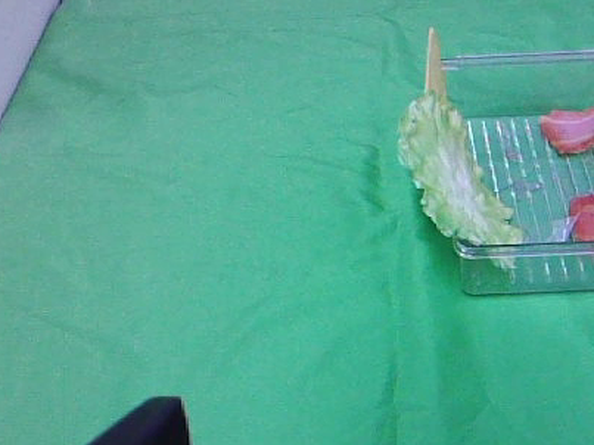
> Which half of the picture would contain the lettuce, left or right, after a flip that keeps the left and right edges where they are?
right
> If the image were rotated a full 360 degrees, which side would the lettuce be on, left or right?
right
